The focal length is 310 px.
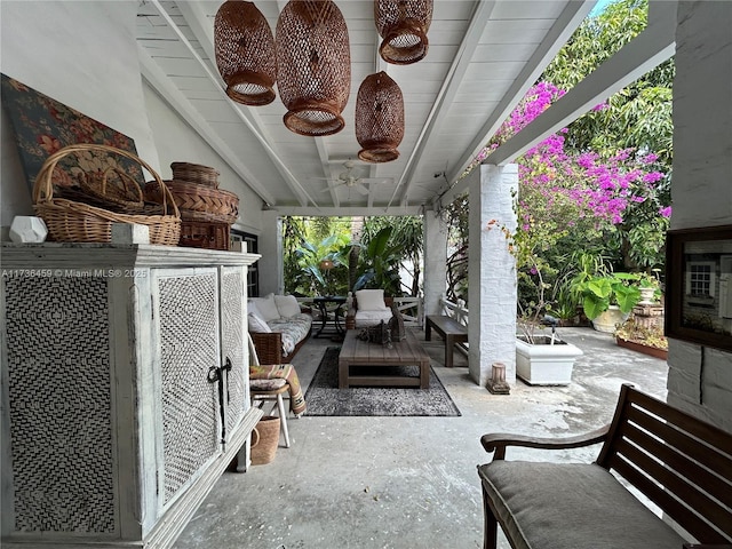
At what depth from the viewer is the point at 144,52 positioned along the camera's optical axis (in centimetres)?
215

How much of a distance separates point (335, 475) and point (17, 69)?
2558mm

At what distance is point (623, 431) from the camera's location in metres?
1.42

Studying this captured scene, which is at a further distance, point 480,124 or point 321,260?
point 321,260

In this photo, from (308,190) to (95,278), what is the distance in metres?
4.89

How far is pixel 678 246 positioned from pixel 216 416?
2115 millimetres

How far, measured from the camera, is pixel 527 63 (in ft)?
7.43

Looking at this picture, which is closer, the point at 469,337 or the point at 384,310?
the point at 469,337

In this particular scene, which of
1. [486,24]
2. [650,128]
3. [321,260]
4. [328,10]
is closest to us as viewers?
[328,10]

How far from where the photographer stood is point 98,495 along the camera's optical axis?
0.98 metres

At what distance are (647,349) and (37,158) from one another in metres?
6.91

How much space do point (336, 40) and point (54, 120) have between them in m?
1.17

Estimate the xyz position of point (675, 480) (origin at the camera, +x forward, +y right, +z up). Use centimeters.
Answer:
(115, 114, -76)

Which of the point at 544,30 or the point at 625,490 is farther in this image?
the point at 544,30

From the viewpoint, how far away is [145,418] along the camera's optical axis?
99 centimetres

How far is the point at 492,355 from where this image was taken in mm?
3646

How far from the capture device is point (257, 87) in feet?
4.44

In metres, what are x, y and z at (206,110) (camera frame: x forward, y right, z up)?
(2.95, -1.50, 1.55)

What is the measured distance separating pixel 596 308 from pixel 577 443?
19.8ft

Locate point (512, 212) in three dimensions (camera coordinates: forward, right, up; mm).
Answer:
(3531, 1660, 704)

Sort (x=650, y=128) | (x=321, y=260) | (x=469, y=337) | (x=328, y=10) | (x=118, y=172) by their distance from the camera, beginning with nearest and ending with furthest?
1. (x=328, y=10)
2. (x=118, y=172)
3. (x=469, y=337)
4. (x=650, y=128)
5. (x=321, y=260)

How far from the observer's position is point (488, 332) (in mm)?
3637

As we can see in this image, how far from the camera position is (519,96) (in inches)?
99.6
